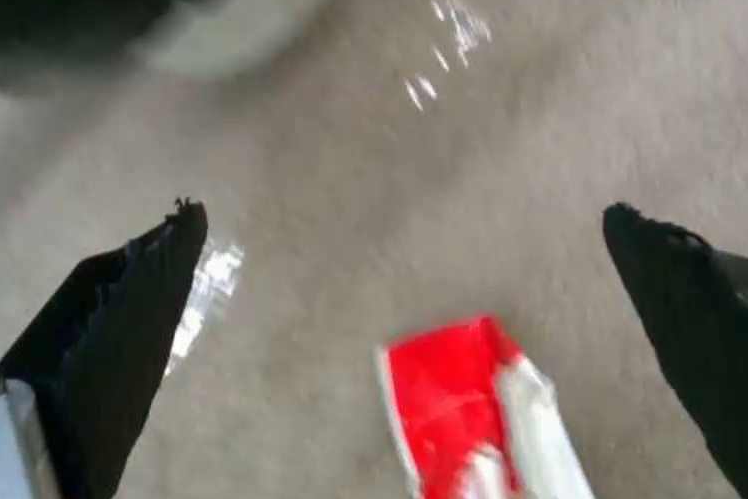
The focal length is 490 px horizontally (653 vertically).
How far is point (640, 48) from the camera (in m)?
0.312
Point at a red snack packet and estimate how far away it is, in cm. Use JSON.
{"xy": [476, 425], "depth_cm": 24.6}
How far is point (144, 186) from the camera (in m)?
0.382
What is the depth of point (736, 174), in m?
0.281
